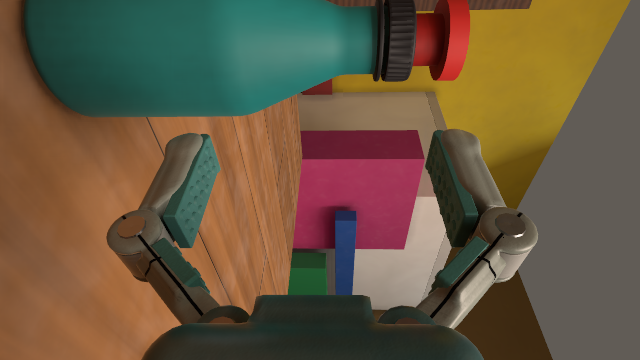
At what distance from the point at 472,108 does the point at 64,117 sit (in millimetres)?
2085

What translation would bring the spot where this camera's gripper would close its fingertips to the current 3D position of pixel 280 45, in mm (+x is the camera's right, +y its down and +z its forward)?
(-15, -38, 10)

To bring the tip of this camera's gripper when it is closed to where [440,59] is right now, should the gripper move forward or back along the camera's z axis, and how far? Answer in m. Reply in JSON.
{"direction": "forward", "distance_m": 0.023}

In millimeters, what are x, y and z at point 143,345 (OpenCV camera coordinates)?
(-101, 95, 207)

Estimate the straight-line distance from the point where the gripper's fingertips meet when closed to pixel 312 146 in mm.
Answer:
1153

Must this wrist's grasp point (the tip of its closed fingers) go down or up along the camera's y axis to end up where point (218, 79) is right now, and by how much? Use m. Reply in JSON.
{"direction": "up", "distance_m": 0.025}

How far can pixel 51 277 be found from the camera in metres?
0.14

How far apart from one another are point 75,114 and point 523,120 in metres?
2.26

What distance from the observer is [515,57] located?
176.0cm

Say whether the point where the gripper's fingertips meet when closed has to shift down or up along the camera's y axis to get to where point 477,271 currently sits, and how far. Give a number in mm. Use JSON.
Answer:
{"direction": "down", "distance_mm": 30}

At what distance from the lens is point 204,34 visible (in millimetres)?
122

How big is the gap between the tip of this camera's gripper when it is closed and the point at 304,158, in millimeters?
1108

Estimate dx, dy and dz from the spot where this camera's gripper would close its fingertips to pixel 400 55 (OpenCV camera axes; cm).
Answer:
(3.0, -3.6, 1.6)

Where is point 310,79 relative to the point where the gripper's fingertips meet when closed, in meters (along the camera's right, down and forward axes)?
(-0.004, -0.029, 0.024)

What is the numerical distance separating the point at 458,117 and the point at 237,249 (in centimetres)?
188.3

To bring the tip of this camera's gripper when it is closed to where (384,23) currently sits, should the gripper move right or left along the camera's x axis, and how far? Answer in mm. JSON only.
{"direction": "right", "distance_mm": 24}

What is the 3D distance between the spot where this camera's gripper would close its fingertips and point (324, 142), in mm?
1167

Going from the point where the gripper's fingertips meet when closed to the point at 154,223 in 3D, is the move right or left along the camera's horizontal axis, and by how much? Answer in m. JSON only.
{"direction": "left", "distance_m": 0.042}

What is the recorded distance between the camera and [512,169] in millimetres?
2282

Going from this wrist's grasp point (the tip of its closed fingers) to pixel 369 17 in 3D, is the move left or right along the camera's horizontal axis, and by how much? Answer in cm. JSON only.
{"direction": "right", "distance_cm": 1.8}
